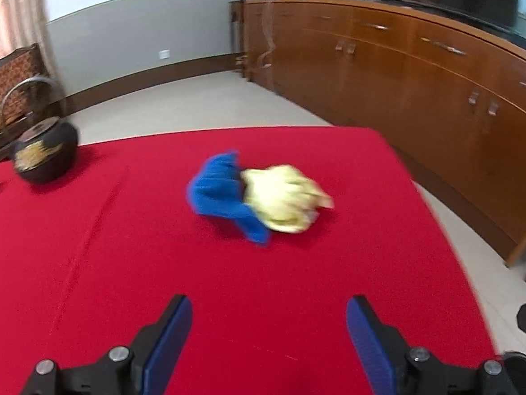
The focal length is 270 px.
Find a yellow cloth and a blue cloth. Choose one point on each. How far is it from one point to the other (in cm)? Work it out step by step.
Yellow cloth: at (280, 195), depth ~ 25.6 cm
Blue cloth: at (215, 188), depth ~ 26.7 cm
Offset in the image plane ~ 6.4 cm
Depth offset = 26.7 - 25.6 = 1.1 cm
Distance = sqrt(offset in the image plane**2 + depth offset**2) = sqrt(6.4**2 + 1.1**2) = 6.5 cm
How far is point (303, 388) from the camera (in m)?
0.174
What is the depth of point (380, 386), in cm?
7.2
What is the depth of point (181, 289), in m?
0.235
